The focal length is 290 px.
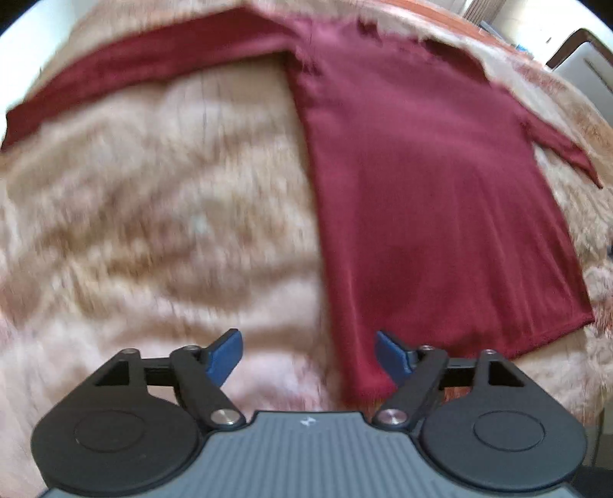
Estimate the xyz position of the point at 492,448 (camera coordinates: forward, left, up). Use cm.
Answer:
(4.3, -4.0, -4.0)

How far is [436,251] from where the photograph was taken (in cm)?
26.4

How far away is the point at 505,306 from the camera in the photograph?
264mm

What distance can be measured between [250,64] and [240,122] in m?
0.096

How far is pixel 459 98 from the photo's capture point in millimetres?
341

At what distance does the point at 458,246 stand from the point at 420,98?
0.692 ft

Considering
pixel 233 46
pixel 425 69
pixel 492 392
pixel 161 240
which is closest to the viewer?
pixel 492 392

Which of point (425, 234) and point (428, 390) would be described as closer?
point (428, 390)

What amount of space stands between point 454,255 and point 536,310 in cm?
16.0

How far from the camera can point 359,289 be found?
23.7cm

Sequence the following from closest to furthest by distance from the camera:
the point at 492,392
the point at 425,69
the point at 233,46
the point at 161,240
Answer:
1. the point at 492,392
2. the point at 161,240
3. the point at 233,46
4. the point at 425,69

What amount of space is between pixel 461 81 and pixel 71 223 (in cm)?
55.9

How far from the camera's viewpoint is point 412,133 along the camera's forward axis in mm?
297

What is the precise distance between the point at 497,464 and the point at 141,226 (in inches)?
9.13

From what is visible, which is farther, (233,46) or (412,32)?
(412,32)

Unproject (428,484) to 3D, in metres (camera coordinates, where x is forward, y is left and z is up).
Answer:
(0.039, -0.022, -0.042)

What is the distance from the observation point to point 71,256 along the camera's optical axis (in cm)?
16.2

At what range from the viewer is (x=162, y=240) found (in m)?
0.188

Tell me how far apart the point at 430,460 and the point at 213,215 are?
0.210 metres

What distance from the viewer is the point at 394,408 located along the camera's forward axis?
6.3 cm

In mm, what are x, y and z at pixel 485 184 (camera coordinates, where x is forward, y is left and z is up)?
(305, -224, 104)

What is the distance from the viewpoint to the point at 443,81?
340 mm

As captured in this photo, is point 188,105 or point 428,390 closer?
point 428,390
